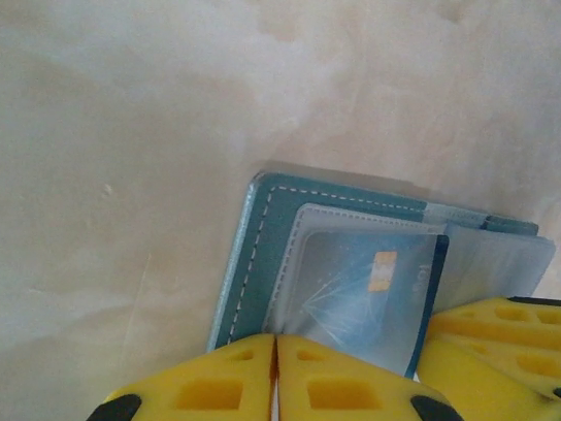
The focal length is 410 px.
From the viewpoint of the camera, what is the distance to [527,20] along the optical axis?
13.0 centimetres

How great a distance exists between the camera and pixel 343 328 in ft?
0.344

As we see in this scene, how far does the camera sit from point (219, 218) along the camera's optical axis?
0.257ft

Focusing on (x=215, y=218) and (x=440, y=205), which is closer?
(x=215, y=218)

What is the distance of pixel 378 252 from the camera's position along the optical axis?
0.104m

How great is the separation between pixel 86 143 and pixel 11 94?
0.037 feet

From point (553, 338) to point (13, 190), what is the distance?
0.146 m

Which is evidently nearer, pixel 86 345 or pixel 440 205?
pixel 86 345

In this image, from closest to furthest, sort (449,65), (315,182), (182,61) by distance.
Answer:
(182,61), (315,182), (449,65)

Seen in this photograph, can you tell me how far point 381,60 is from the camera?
0.093 meters

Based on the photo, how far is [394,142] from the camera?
0.106m

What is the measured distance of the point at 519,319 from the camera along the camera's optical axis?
140mm

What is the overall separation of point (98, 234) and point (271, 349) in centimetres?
4.0

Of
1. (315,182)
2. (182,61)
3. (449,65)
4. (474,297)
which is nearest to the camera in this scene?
(182,61)

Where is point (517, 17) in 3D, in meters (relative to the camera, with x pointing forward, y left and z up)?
(0.126, -0.074, 0.060)

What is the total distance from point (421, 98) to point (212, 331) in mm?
78

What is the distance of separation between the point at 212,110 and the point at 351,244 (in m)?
0.047

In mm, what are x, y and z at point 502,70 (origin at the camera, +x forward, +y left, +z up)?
(130, -71, 45)

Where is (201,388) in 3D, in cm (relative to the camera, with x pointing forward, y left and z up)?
(7.1, 1.4, -3.1)

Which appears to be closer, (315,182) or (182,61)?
(182,61)

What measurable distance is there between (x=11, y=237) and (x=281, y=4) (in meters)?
0.058

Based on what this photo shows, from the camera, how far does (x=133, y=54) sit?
2.32 inches

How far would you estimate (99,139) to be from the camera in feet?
0.196
